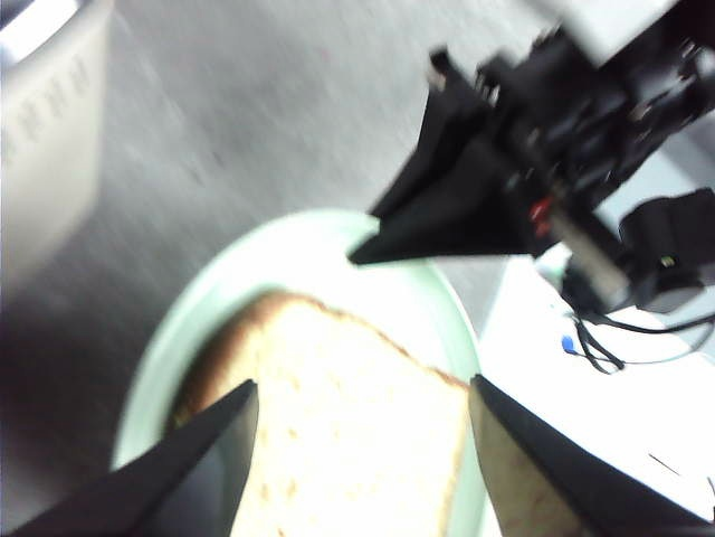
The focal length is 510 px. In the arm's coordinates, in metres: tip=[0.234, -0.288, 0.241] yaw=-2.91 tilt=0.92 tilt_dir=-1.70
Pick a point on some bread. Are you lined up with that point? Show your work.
Bread: pixel (358, 436)
Spot straight below the gripper: (285, 438)
Error right in the image ≈ 0.031 m
Error up in the image ≈ 0.003 m
Image right, in the arm's axes = (cos(yaw), sin(yaw)) = (cos(-2.91), sin(-2.91)) = (-0.973, -0.230)
Image up, in the arm's axes = (-sin(yaw), cos(yaw)) = (0.230, -0.973)
Move = error right * image right + error up * image up = 0.031 * (-0.973, -0.230) + 0.003 * (0.230, -0.973) = (-0.029, -0.010) m
Target = tip + move = (0.234, -0.288) + (-0.029, -0.010) = (0.205, -0.298) m
Distance to move = sqrt((-0.029)^2 + (-0.010)^2) = 0.031 m
Lined up (within 0.02 m)? 0.031 >= 0.02, so no
